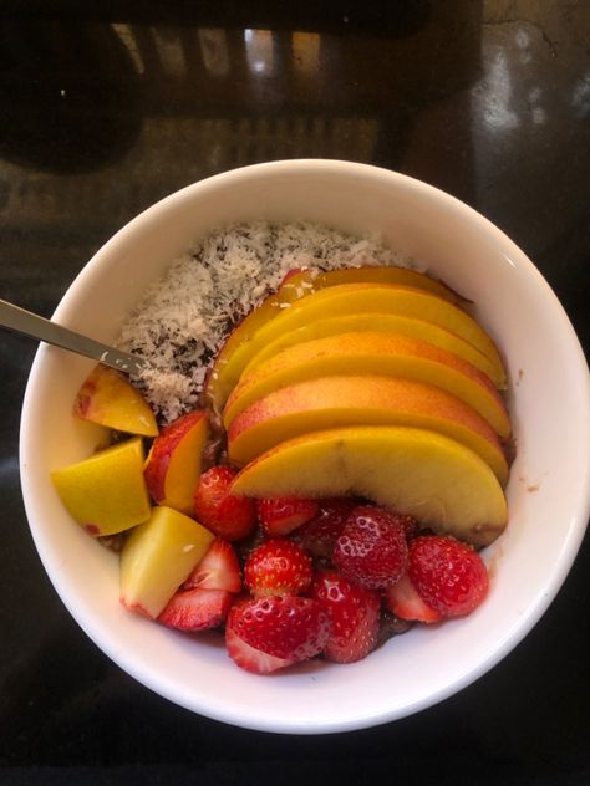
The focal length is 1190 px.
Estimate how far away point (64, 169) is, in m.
0.401
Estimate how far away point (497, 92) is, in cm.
40.3
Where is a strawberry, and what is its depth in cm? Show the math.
Position in the image: (275, 632)
Edge pixels: (225, 642), (329, 622)
Size in the image = sqrt((329 - 225)^2 + (642 - 622)^2) = 106 px
Real size: about 2.8 cm
Depth = focal length * real size / size in the image = 1190 * 2.8 / 106 = 31.4 cm
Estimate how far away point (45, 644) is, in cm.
37.8
